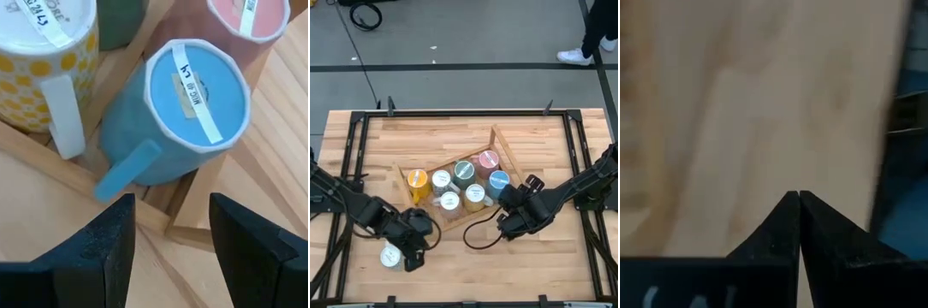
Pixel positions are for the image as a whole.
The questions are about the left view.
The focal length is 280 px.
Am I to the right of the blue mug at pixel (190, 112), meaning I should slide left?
Nope.
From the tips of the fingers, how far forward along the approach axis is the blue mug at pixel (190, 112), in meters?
About 0.056 meters.
